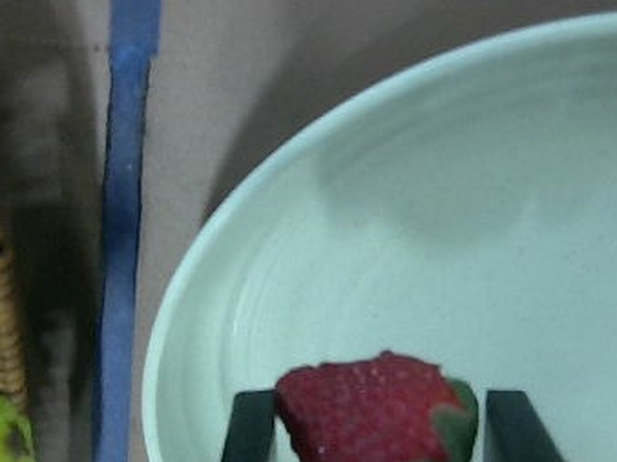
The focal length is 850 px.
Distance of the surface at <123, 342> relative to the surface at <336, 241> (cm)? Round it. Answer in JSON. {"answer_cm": 7}
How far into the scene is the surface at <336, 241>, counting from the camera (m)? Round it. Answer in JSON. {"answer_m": 0.17}
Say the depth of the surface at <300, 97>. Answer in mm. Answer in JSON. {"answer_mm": 169}
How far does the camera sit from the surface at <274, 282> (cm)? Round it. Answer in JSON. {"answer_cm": 18}
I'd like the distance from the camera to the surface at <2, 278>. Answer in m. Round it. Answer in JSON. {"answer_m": 0.15}
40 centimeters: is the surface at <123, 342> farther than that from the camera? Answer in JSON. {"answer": false}
